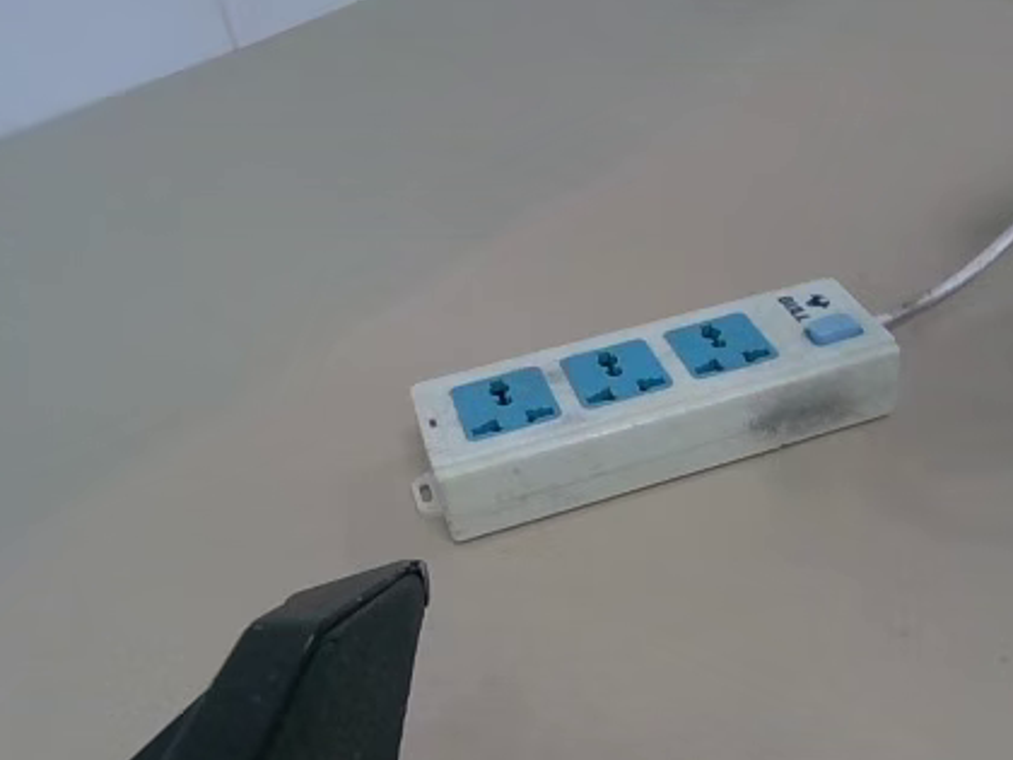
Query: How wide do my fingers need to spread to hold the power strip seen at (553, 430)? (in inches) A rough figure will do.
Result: Roughly 2in.
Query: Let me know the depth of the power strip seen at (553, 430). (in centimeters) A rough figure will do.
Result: Roughly 32cm.
